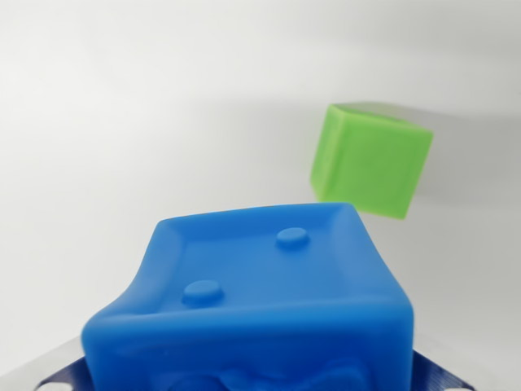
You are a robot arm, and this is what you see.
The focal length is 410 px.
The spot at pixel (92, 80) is 0.0 inches above the table.
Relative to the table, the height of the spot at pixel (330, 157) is 1.9 inches.
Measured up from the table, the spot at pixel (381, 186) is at 2.1 inches.
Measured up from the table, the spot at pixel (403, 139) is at 2.1 inches.
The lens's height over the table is 11.3 inches.
